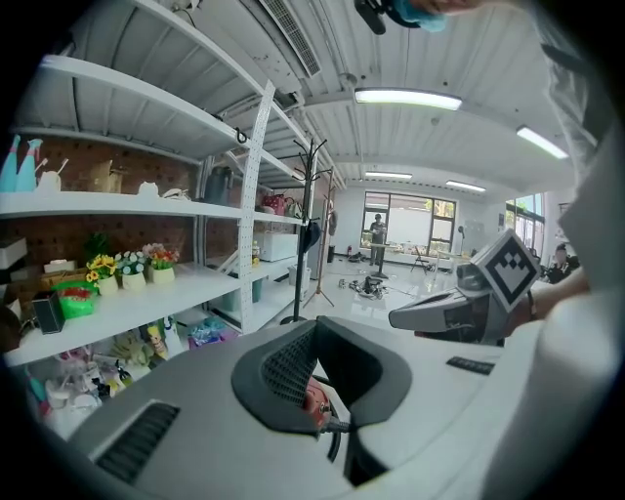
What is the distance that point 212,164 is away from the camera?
99.5 centimetres

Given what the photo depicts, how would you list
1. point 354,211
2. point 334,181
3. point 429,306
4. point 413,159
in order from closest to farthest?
point 429,306, point 413,159, point 334,181, point 354,211

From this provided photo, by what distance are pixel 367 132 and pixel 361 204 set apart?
2.911 m

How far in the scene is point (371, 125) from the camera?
199.6 centimetres

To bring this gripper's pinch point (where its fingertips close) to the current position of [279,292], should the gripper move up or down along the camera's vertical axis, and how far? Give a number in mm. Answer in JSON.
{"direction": "down", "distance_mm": 445}

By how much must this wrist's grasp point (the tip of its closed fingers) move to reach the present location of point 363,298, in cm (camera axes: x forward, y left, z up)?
(194.9, -73.0, -67.0)

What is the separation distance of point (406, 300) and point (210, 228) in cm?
273.5

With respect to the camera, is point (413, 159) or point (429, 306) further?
point (413, 159)

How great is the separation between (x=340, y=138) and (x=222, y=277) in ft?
10.469

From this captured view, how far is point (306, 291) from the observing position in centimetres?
197.0

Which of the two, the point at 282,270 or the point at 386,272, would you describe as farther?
the point at 386,272

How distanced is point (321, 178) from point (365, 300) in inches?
128.87

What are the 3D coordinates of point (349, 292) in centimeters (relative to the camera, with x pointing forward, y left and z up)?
(223.5, -55.5, -67.7)

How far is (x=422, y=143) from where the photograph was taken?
82.11 inches

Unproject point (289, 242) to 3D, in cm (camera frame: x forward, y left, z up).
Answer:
(150.1, 25.0, 7.1)

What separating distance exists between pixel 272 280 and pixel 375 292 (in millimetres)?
1560

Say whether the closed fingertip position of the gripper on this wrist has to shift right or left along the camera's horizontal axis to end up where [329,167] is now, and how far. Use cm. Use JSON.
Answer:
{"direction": "right", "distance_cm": 37.2}

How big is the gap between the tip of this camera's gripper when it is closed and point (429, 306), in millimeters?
135

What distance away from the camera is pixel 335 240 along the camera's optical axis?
5299 millimetres

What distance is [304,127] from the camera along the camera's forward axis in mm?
1846

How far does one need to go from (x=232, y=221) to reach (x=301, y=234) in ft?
2.562

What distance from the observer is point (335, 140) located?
263.6cm

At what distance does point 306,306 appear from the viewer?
1.725 metres

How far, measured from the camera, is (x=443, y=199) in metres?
4.165

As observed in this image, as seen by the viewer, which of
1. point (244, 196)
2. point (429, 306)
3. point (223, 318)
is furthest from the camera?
point (223, 318)

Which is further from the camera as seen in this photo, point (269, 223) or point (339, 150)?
point (339, 150)

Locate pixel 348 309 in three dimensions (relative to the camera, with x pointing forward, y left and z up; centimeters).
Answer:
(173.6, -42.7, -74.3)
